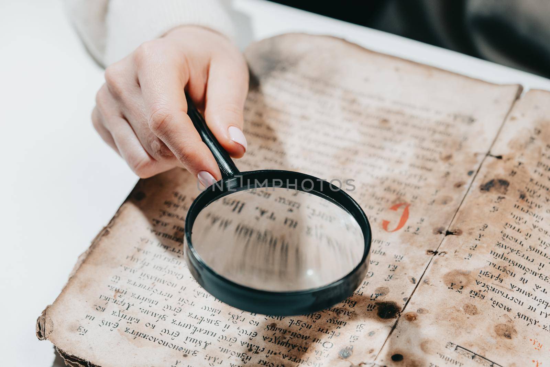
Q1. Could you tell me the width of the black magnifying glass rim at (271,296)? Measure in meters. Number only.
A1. 0.090

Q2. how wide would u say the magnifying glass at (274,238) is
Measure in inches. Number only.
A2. 3.9

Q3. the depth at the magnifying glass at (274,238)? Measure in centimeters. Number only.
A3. 39.0

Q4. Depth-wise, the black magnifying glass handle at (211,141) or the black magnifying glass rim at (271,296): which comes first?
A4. black magnifying glass rim

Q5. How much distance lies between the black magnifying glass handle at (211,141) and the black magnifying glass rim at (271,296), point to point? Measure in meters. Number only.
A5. 0.119

